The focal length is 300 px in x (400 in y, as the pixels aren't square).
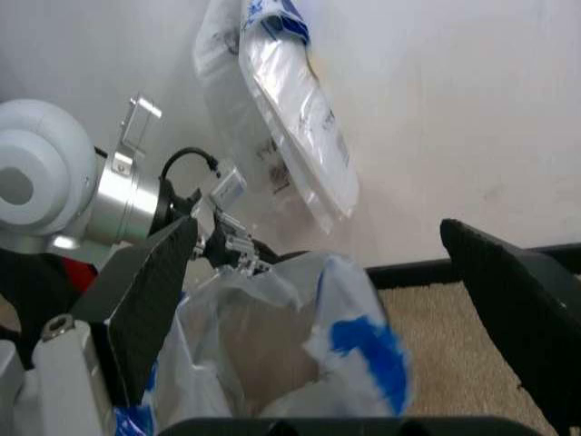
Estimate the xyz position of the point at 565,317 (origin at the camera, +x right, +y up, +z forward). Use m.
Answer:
(0.066, -0.017, 0.069)

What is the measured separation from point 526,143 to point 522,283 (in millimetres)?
553

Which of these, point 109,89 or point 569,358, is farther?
point 109,89

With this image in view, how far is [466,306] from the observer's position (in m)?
0.598

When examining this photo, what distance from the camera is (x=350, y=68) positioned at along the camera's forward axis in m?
0.515

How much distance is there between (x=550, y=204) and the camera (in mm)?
529

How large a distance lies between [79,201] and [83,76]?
0.508m

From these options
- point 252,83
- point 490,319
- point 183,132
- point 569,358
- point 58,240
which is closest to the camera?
point 569,358

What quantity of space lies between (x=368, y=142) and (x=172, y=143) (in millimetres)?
439

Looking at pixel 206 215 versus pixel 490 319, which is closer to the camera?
pixel 490 319

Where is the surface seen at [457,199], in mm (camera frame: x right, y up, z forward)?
(334, 31, 566)

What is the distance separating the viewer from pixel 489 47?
45.3 cm

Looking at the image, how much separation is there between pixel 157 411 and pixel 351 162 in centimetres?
45.1

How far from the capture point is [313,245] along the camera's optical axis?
0.701 m

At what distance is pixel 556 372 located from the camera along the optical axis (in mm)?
72

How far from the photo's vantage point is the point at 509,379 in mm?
488

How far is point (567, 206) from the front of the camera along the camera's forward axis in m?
0.524

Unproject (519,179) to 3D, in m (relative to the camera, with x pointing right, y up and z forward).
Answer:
(0.422, 0.055, 0.523)

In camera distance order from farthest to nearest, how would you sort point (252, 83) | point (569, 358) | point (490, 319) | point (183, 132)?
point (183, 132), point (252, 83), point (490, 319), point (569, 358)

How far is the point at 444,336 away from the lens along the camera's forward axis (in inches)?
22.74

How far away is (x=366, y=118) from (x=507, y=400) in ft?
1.386

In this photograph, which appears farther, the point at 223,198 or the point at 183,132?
the point at 183,132

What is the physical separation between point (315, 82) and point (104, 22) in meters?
0.450
